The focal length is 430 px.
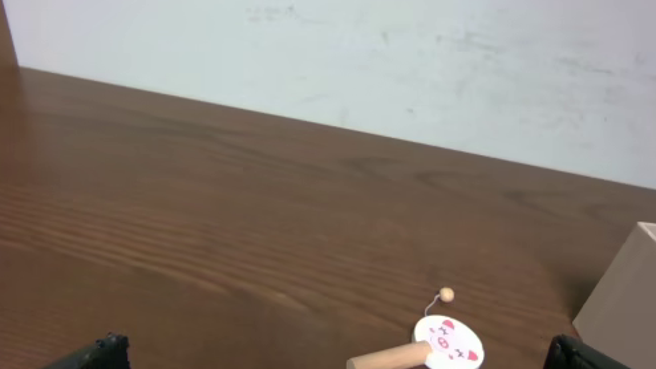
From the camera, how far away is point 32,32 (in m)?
0.635

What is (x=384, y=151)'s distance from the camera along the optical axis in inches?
22.47

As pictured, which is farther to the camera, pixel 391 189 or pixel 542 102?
pixel 542 102

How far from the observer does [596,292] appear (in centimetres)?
32.3

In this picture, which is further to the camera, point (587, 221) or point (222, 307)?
point (587, 221)

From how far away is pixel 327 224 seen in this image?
41.5cm

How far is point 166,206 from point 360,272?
0.631 ft

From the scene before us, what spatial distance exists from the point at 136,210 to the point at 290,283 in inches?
6.47

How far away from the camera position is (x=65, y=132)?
0.504 m

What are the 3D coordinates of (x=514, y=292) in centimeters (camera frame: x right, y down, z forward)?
(16.1, 9.4, 36.6)

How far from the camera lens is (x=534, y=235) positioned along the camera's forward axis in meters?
0.448

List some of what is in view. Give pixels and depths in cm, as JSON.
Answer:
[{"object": "white wall", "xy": [434, 48], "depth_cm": 54.3}]

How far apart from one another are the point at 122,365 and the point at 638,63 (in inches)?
24.12

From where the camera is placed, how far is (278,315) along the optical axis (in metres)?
0.310

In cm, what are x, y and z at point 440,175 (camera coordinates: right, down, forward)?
(13.9, -1.0, 53.5)

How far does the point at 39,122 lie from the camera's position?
51.4cm

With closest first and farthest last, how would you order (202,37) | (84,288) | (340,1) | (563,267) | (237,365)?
(237,365) < (84,288) < (563,267) < (340,1) < (202,37)

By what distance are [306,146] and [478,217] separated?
8.96 inches
